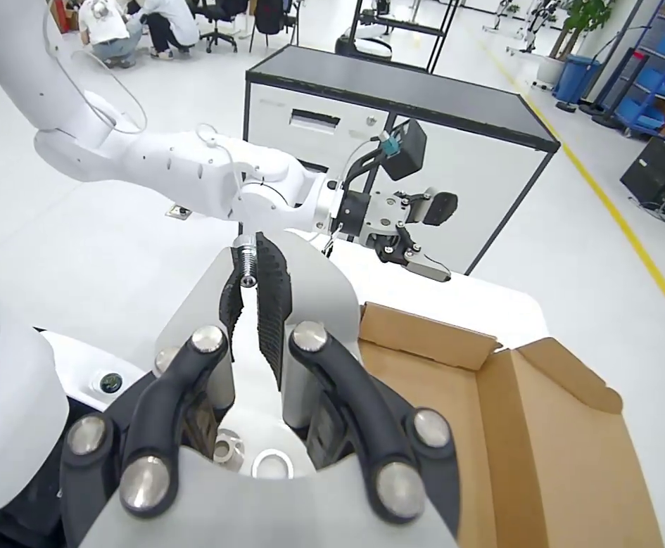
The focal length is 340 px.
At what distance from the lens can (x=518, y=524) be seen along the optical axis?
1.366 feet

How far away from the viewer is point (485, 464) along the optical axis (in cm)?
48.8

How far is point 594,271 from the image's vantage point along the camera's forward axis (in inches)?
83.41

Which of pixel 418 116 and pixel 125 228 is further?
pixel 125 228

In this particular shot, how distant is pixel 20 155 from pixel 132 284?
135.2cm

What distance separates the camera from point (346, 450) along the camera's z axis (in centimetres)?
7.6

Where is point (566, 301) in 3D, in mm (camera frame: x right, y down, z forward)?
(1189, 143, 1898)

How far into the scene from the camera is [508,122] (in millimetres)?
828

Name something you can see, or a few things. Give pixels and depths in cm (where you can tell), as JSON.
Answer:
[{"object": "small silver threaded bolt", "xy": [245, 261]}, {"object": "grey cabinet", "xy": [463, 178], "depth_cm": 87.6}]

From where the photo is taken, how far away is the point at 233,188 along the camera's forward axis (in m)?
0.416

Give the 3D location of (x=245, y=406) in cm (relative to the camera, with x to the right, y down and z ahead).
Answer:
(-12.2, 18.0, 45.2)

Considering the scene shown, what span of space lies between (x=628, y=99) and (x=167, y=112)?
5.054 metres

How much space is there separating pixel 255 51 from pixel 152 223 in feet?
10.056

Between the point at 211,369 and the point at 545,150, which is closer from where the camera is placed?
the point at 211,369

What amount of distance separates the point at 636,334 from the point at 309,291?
2296 millimetres

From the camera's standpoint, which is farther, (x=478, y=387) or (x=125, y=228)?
(x=125, y=228)

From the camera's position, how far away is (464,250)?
40.97 inches

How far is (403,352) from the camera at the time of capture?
57.4cm
